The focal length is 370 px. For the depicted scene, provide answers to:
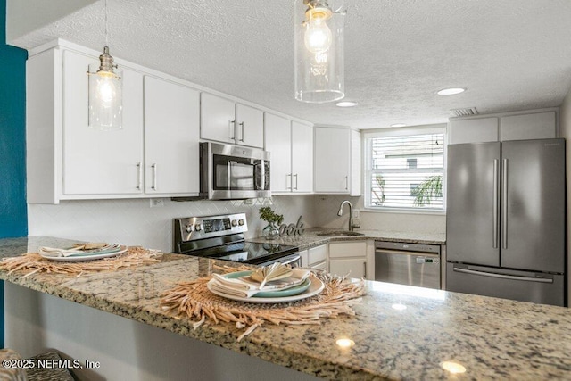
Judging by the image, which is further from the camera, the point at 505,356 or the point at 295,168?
the point at 295,168

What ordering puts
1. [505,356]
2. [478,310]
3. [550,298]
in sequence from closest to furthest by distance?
[505,356] → [478,310] → [550,298]

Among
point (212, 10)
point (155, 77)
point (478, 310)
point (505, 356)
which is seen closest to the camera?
point (505, 356)

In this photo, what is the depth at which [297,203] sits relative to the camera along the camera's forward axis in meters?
4.58

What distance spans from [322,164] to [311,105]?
3.65ft

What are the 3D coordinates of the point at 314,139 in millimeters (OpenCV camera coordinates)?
(342, -599, 4301)

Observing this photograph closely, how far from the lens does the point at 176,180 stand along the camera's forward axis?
8.13 ft

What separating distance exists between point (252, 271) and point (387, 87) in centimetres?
202

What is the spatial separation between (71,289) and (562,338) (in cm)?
126

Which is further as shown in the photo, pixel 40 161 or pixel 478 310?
pixel 40 161

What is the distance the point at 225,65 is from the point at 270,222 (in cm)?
194

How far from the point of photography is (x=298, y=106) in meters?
3.36

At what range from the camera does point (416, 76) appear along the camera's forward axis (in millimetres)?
2395

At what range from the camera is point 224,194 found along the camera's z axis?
2.77m

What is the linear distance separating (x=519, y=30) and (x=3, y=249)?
260 cm

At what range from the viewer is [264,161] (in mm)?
3238

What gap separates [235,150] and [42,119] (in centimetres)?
131

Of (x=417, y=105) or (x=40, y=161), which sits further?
(x=417, y=105)

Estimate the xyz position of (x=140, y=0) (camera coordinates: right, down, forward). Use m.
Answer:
(-0.58, -0.76, 1.45)

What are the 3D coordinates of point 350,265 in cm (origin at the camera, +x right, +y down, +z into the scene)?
(70, 81, 394)

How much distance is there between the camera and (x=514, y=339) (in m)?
0.72

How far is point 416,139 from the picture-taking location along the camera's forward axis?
4.44 m

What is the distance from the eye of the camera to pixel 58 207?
2178 mm
